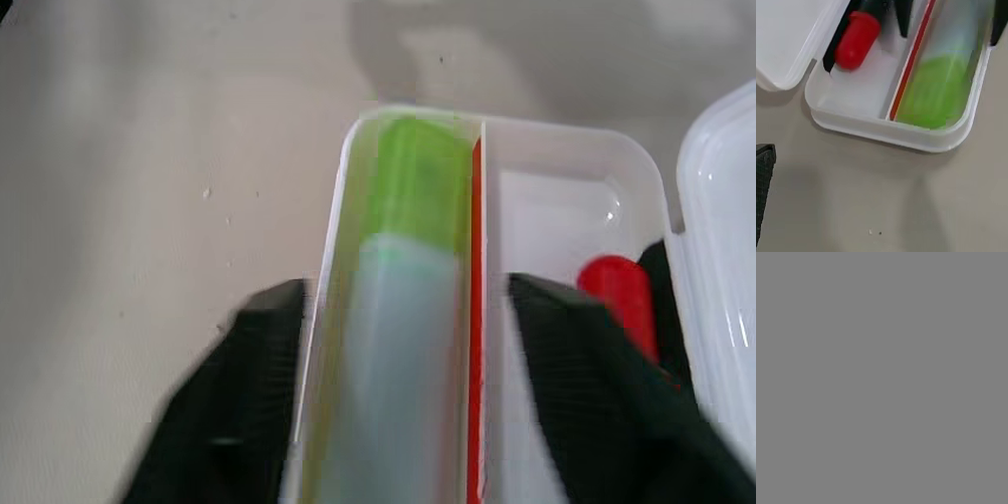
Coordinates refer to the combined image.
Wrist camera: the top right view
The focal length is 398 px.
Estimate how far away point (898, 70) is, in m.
0.23
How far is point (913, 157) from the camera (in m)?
0.20
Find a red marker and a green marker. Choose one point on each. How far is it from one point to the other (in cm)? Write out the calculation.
Red marker: at (859, 40), depth ≈ 22.8 cm
Green marker: at (947, 61), depth ≈ 21.0 cm
Offset in the image plane ≈ 5.0 cm
Depth offset = 22.8 - 21.0 = 1.8 cm
Straight-line distance = √(offset in the image plane² + depth offset²) = √(5.0² + 1.8²) = 5.3 cm
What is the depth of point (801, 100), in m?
0.23
